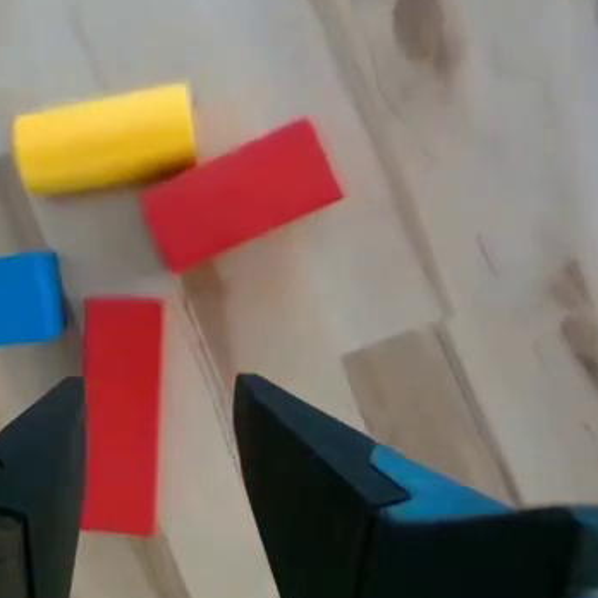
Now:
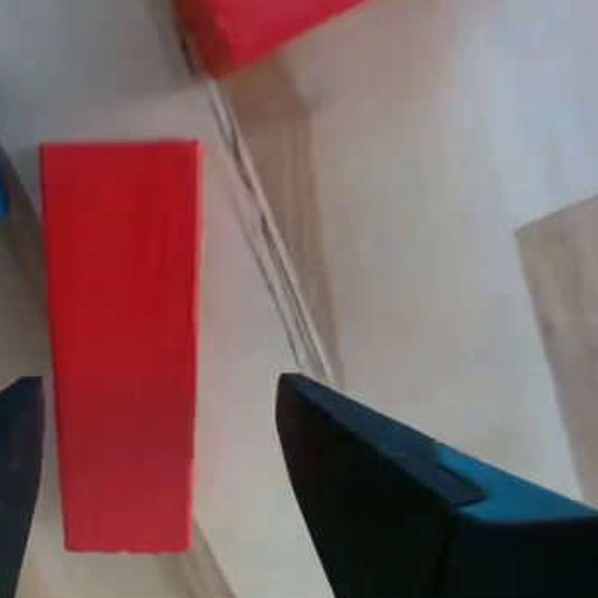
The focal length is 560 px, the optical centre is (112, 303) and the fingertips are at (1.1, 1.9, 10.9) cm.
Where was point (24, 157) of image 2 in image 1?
[78, 303]
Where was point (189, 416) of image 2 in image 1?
[155, 450]
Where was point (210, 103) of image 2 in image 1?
[173, 282]
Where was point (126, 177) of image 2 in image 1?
[125, 316]
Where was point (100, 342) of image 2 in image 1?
[108, 399]
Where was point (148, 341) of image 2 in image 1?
[132, 399]
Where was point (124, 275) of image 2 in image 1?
[122, 364]
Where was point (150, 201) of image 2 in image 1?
[136, 328]
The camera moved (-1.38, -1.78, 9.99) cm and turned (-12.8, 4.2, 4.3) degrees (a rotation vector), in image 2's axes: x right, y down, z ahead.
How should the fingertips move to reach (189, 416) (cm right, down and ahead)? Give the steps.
In image 1: (155, 450)
Lens distortion: small
With the camera's turn undone = (155, 450) rotated by (12.8, -4.2, -4.3) degrees = (119, 319)
Disparity in y = 319 - 416 = -97 px
Pixels from centre = 319 - 303 = 16 px
Depth = (focal length · move down - pixels from centre · move ahead) / disparity = (560 · (-1.78) - 16 · 9.99) / (-97) = (-996.8 - 159.84) / (-97) = -1156.64 / (-97) = 11.9 cm
Right of the camera = (x - centre x) · depth / focal length = (189 - 112) · 11.9 / 560 = 1.6 cm
Down from the camera = (y - centre y) · depth / focal length = (416 - 303) · 11.9 / 560 = 2.4 cm
Offset = (right, down, depth) - fingertips = (1.6, 2.4, 11.9) - (1.1, 1.9, 10.9) = (0.5, 0.5, 1.0) cm
Between the fingers? maybe
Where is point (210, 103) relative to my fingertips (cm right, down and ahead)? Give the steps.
In image 1: (173, 282)
Lens distortion: small
With the camera's turn undone = (173, 282) rotated by (12.8, -4.2, -4.3) degrees = (126, 151)
Disparity in x = 126 - 210 = -84 px
Pixels from centre = 126 - 112 = 14 px
Depth = (focal length · move right - pixels from centre · move ahead) / disparity = (560 · (-1.38) - 14 · 9.99) / (-84) = (-772.8 - 139.86) / (-84) = -912.66 / (-84) = 10.9 cm
Right of the camera = (x - centre x) · depth / focal length = (210 - 112) · 10.9 / 560 = 1.9 cm
Down from the camera = (y - centre y) · depth / focal length = (103 - 303) · 10.9 / 560 = -3.9 cm
Offset = (right, down, depth) - fingertips = (1.9, -3.9, 10.9) - (1.1, 1.9, 10.9) = (0.8, -5.8, 0.0) cm
Between the fingers? no
